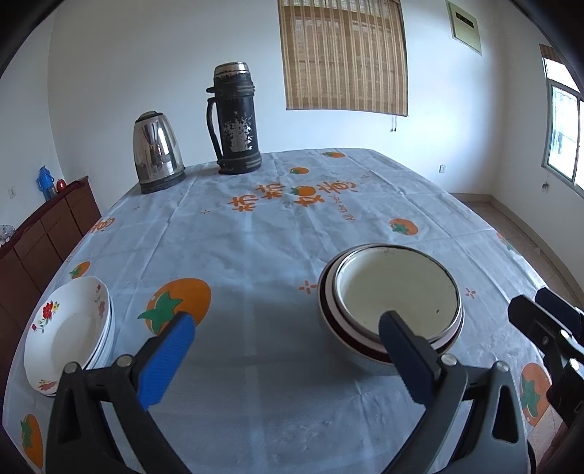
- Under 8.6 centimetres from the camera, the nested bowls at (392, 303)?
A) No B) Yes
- A
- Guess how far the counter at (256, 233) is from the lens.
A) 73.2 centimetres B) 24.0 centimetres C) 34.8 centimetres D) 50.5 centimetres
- C
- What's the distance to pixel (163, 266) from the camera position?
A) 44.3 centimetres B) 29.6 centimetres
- B
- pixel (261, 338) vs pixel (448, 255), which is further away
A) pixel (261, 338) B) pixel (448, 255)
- B
